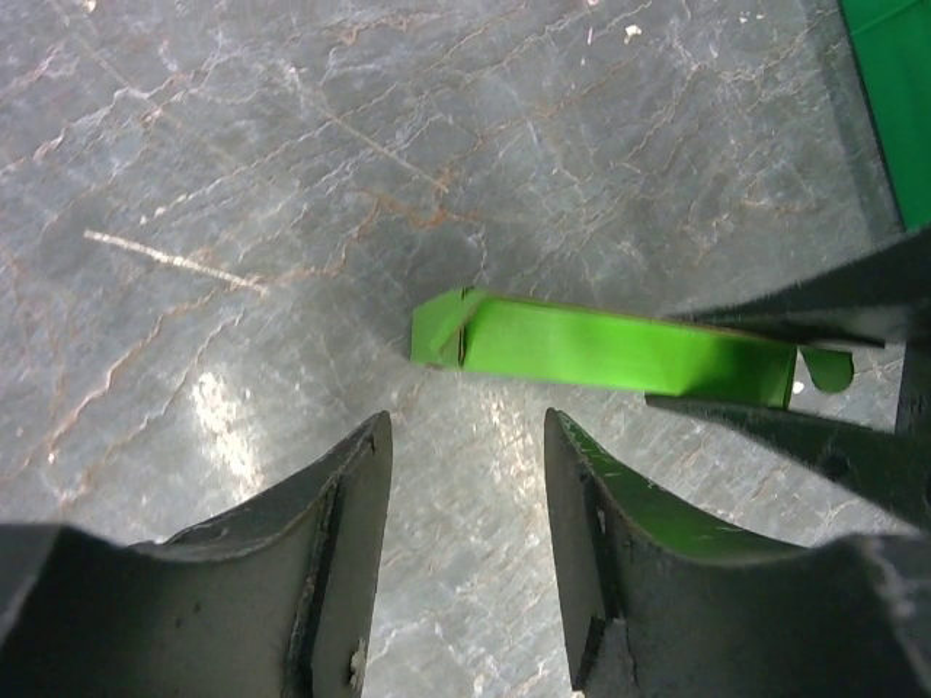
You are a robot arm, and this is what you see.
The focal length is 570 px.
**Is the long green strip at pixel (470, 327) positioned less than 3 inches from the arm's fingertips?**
yep

